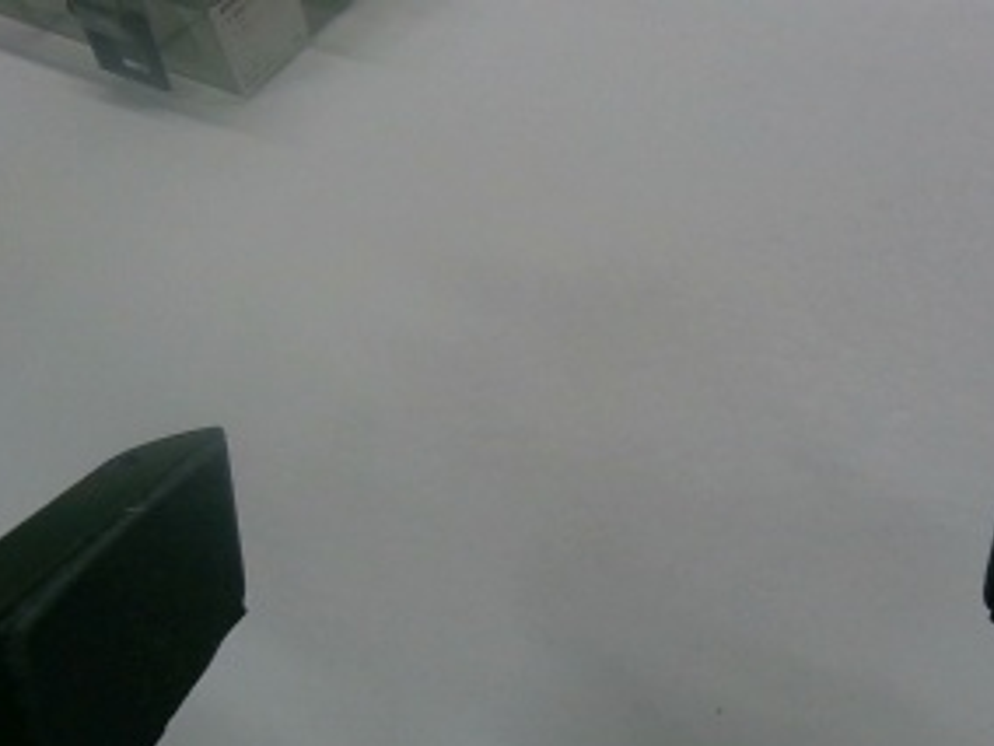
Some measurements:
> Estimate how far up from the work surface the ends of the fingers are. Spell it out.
five centimetres
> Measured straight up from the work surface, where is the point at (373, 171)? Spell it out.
zero centimetres
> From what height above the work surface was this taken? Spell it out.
fifteen centimetres
